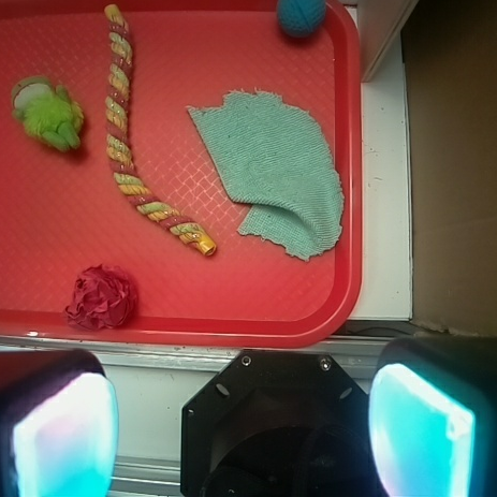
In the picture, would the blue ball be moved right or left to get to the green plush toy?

left

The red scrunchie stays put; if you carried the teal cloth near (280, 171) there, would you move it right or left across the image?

left

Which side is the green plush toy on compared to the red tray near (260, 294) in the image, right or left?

left

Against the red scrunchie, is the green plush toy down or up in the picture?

up

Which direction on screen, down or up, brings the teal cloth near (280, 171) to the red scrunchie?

down

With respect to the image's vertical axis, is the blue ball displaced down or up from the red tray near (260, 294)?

up

